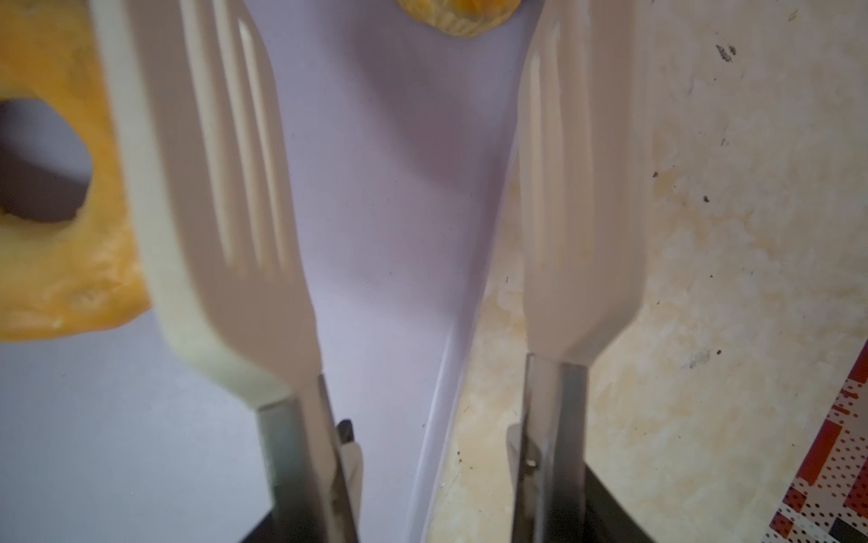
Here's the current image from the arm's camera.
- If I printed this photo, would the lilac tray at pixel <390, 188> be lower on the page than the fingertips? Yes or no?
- No
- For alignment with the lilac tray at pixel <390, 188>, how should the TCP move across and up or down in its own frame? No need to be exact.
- Left: 2 centimetres, then up: 5 centimetres
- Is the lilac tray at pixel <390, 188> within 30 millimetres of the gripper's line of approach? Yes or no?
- No
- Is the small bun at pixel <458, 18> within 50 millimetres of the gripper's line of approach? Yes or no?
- No
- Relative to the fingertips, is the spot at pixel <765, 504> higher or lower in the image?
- Lower
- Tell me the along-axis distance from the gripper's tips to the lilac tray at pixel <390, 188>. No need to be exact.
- 8 centimetres
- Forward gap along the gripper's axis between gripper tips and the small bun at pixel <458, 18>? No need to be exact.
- 8 centimetres
